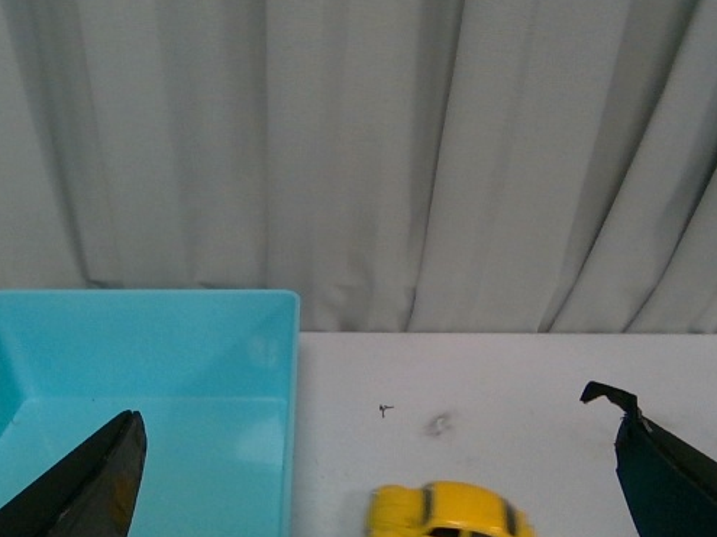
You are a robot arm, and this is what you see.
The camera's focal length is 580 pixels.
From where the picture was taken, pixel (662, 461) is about 8.9cm away.
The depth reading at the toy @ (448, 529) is 34.8cm.
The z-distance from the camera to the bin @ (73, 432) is 43.2cm.
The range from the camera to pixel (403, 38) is 41.5cm.
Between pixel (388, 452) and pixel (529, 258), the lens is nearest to pixel (388, 452).
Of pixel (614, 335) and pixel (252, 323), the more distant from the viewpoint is pixel (614, 335).
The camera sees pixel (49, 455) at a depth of 41.0cm.
